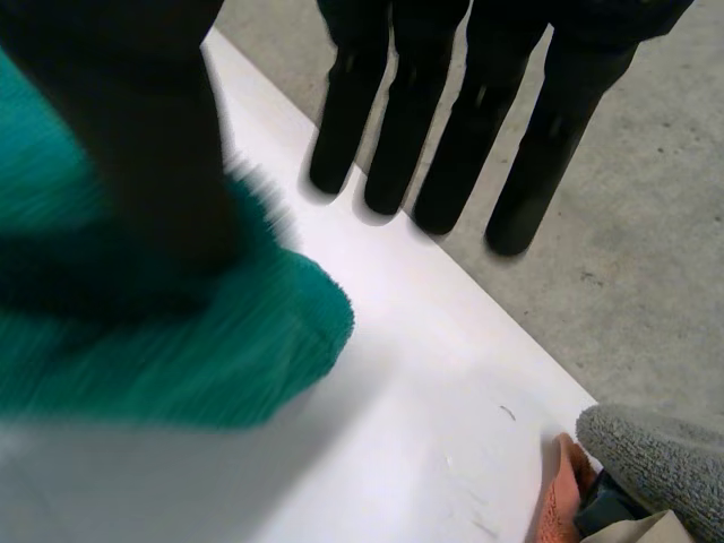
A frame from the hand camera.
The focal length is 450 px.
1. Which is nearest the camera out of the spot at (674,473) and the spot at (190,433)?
Looks like the spot at (190,433).
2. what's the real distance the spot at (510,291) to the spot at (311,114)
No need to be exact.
About 39 cm, straight-line.
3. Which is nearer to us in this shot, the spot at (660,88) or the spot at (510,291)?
The spot at (660,88), I think.
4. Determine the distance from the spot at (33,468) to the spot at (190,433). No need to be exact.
It's about 6 cm.
